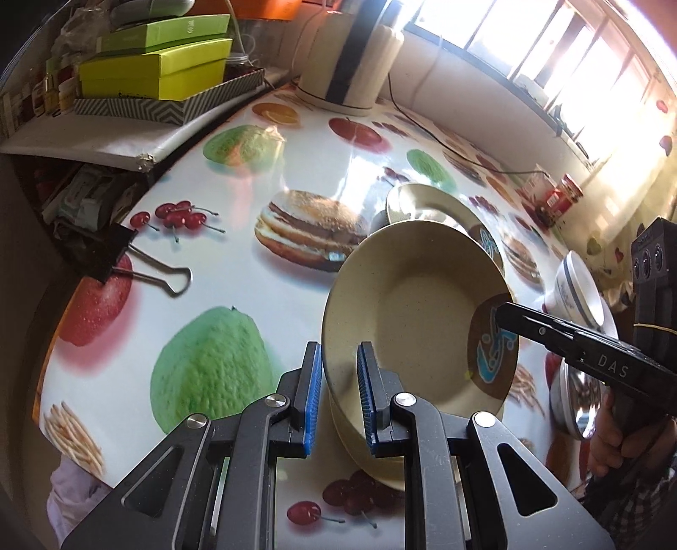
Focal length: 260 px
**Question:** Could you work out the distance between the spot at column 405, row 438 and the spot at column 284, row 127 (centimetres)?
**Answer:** About 34.3 cm apart.

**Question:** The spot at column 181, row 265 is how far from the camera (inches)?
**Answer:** Roughly 6.2 in.

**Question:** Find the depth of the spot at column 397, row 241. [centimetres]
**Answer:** About 14.8 cm from the camera.

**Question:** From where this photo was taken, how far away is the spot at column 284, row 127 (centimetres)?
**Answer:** I'd estimate 28.7 cm.

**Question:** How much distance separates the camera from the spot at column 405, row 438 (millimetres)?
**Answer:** It's roughly 65 mm from the lens.

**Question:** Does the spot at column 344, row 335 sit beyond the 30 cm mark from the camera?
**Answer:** no

